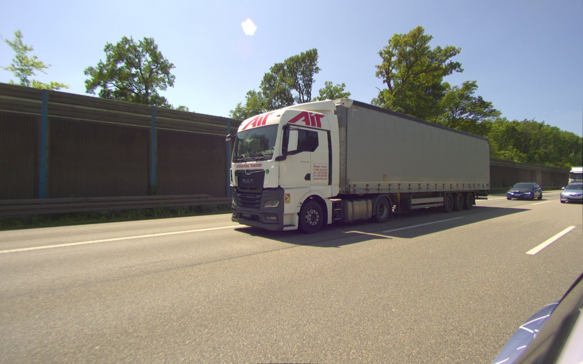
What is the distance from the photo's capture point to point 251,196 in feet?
29.2

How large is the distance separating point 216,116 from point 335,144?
9215 millimetres

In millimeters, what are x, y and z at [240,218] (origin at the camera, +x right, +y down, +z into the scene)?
(-1474, 1203, 9374)

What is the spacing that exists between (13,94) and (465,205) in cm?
2032

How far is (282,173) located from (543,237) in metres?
7.03

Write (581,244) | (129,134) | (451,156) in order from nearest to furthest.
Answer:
(581,244) < (129,134) < (451,156)

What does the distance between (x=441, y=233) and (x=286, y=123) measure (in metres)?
5.29

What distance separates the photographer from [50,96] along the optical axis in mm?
11833

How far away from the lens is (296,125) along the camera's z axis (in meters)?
8.29

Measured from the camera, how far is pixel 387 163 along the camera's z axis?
10991mm

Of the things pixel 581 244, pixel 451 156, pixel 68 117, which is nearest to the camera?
pixel 581 244

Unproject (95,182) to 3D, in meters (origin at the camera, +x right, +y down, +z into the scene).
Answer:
(-8.07, 0.17, 12.63)

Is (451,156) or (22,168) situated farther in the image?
(451,156)

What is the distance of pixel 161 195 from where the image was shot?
519 inches

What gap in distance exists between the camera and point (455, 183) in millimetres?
14744

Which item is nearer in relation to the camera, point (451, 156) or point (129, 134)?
point (129, 134)

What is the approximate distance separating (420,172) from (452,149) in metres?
3.44

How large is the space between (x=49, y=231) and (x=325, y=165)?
28.0ft

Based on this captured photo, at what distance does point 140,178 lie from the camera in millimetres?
13772

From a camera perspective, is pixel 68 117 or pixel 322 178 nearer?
pixel 322 178

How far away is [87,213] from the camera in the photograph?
37.8ft

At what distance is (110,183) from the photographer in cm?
1298

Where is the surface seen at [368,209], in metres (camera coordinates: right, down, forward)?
(2.78, 1.01, 10.31)
